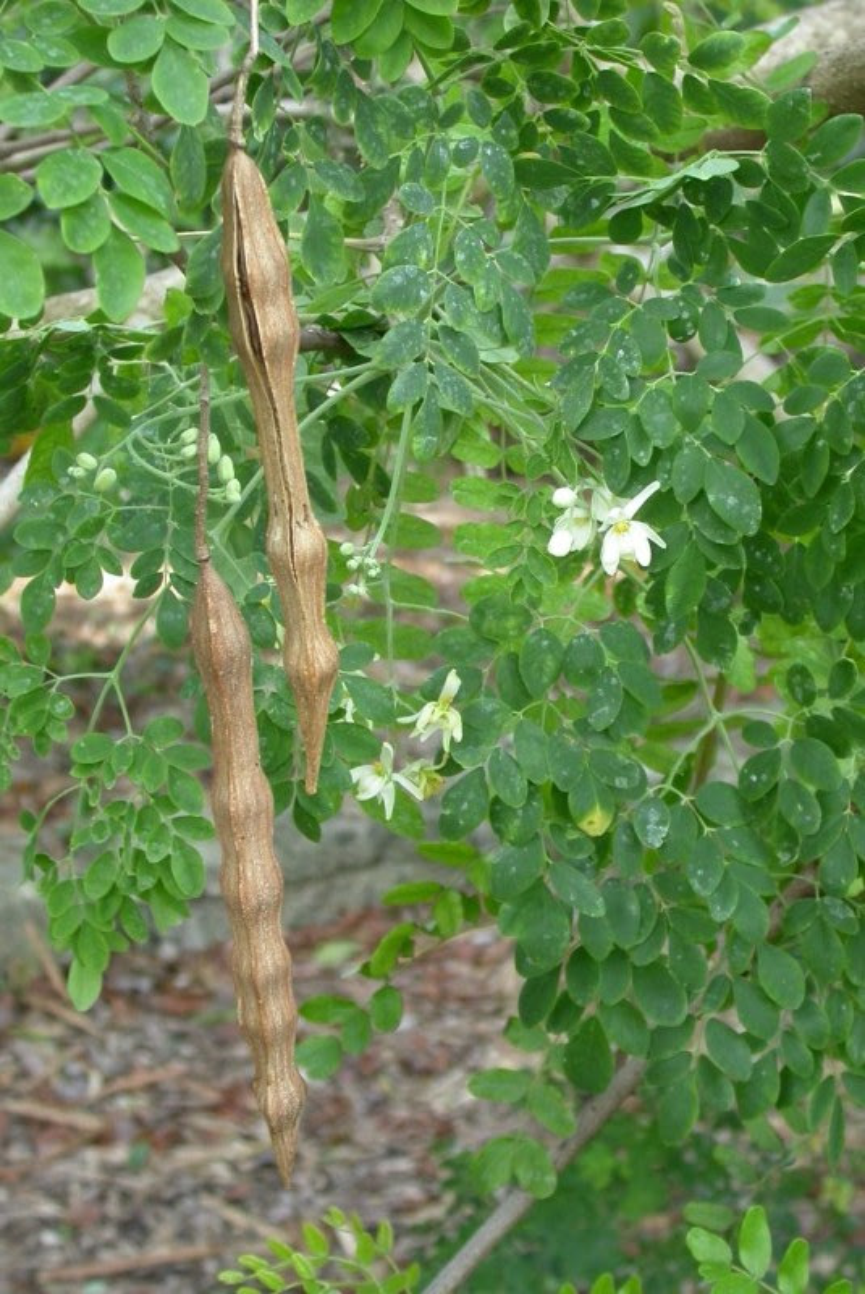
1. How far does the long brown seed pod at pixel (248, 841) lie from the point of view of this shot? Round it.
70 centimetres
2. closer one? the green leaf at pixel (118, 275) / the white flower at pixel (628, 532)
the green leaf
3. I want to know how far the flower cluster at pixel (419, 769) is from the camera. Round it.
88 centimetres
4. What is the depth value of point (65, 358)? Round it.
92 centimetres
